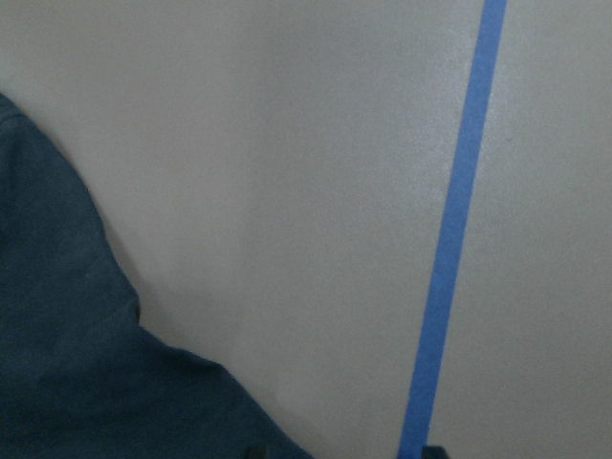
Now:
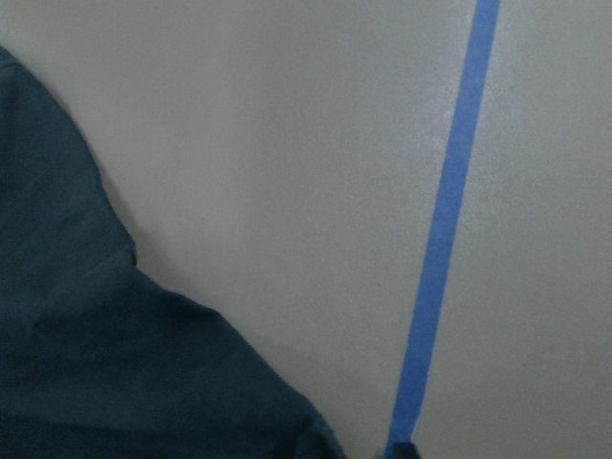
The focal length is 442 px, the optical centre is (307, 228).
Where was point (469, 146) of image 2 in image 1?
[467, 197]
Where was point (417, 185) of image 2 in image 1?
[416, 235]
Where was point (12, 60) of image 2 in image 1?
[15, 109]
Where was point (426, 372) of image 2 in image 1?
[428, 425]
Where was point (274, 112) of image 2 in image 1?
[275, 162]
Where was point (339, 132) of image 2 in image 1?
[340, 182]
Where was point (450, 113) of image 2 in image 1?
[448, 163]
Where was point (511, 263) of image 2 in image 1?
[510, 314]
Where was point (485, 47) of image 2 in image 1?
[481, 97]
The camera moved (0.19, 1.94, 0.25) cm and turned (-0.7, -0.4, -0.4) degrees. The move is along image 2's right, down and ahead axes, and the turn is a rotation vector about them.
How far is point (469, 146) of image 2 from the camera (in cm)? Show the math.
Same point in image 1: (467, 197)
Lens distortion: small
Without the rotation = (467, 197) rotated by (0.7, 0.4, 0.4) degrees = (471, 193)
Disparity in y = 193 − 146 = 47 px
Pixels from centre = 193 − 228 = -35 px
Depth = (focal length × move down − pixels from centre × move ahead) ÷ disparity = (442 × 1.94 − (-35) × 0.25) ÷ 47 = (857.48 − (-8.75)) ÷ 47 = 866.23 ÷ 47 = 18.4 cm
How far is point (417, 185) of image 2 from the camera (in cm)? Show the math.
Same point in image 1: (416, 235)
Lens distortion: small
Without the rotation = (416, 235) rotated by (0.7, 0.4, 0.4) degrees = (419, 230)
Disparity in y = 230 − 185 = 45 px
Pixels from centre = 230 − 228 = 2 px
Depth = (focal length × move down − pixels from centre × move ahead) ÷ disparity = (442 × 1.94 − 2 × 0.25) ÷ 45 = (857.48 − 0.5) ÷ 45 = 856.98 ÷ 45 = 19.0 cm
